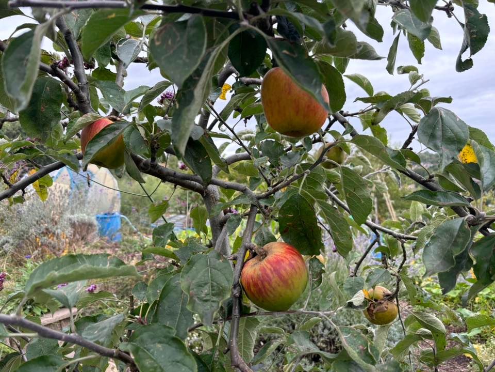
Prompt: Tell me the distance from the camera to the ripe red apple near (291,105). (Unit: millimetres) Number only.
Response: 587

Prompt: Tell me the distance from the camera to the thin twig near (368,222). (Unit: millimetres) Number only.
Response: 831

Prompt: Tell me the distance from the camera to point (192,105). (Unit: millimetres) Number only.
Response: 476

Prompt: Tell me the distance from the camera to the yellow leaf near (39,188). (Unit: millimetres) Number only.
Response: 1049

Prompt: Tell me the distance from the camera to the leaf with holes near (207,284). (Unit: millimetres) Number only.
Response: 557

Prompt: Tell me the distance from the camera to the green leaf near (194,96). (Unit: millimetres) Number only.
Response: 479

Prompt: Guess how far point (432,130) is from the lens. (Unit: millimetres) Number only.
Response: 617

